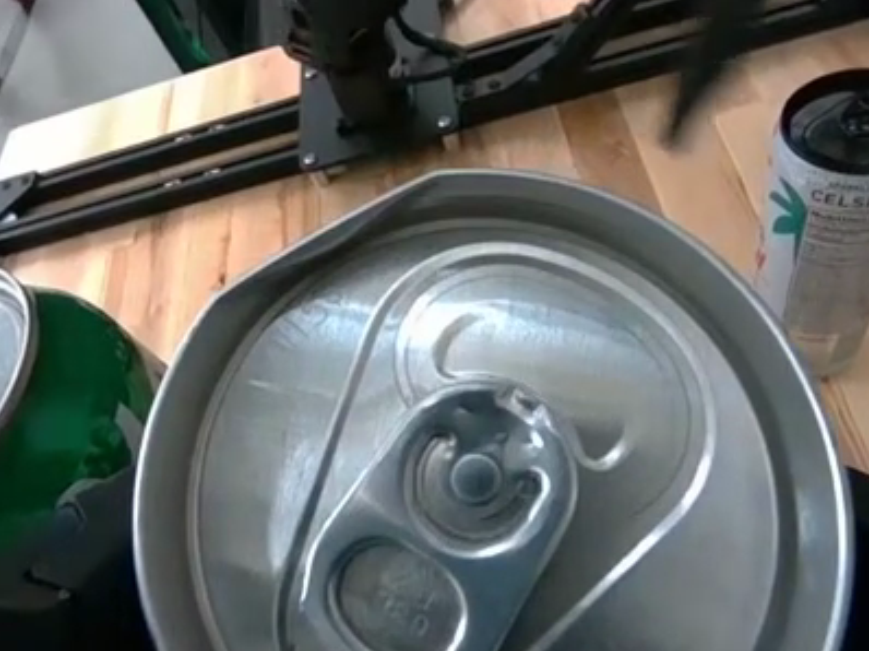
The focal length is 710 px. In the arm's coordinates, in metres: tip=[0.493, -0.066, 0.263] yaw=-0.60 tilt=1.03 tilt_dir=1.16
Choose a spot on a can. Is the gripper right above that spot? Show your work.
Can: at (492, 459)
Spot straight below the gripper: (472, 446)
Error right in the image ≈ 0.009 m
Error up in the image ≈ -0.020 m
Image right, in the arm's axes = (cos(yaw), sin(yaw)) = (cos(-0.60), sin(-0.60)) = (0.825, -0.565)
Image up, in the arm's axes = (-sin(yaw), cos(yaw)) = (0.565, 0.825)
Move = error right × image right + error up × image up = 0.009 × (0.825, -0.565) + (-0.020) × (0.565, 0.825) = (-0.004, -0.022) m
Goal = tip + move = (0.493, -0.066) + (-0.004, -0.022) = (0.489, -0.088) m
Distance to move = √((-0.004)² + (-0.022)²) = 0.022 m
Lined up (within 0.02 m)? 0.022 ≥ 0.02, so no
